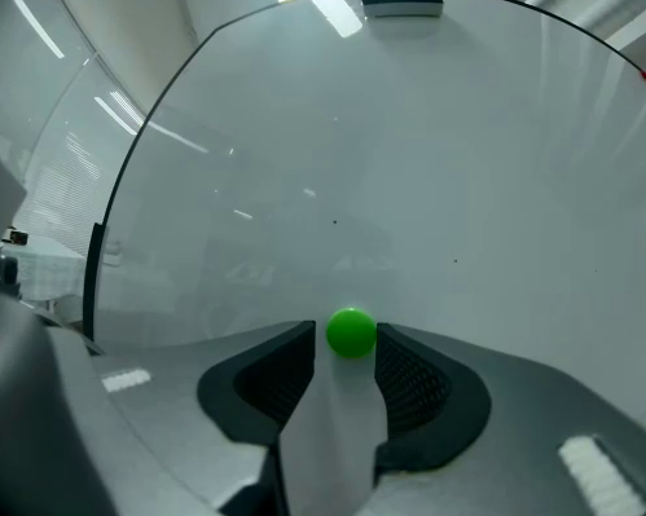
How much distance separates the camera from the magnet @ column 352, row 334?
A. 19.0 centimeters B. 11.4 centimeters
B. 11.4 centimeters

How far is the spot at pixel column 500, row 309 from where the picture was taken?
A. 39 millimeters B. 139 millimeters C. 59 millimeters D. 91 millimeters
D. 91 millimeters

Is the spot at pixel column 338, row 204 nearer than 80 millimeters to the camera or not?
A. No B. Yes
A. No

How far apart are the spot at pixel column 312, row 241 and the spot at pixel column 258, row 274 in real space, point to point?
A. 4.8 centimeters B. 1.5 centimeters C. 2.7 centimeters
A. 4.8 centimeters

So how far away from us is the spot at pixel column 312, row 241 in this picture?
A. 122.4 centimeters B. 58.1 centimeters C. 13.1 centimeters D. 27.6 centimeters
C. 13.1 centimeters

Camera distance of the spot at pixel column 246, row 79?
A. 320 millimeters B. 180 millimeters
B. 180 millimeters

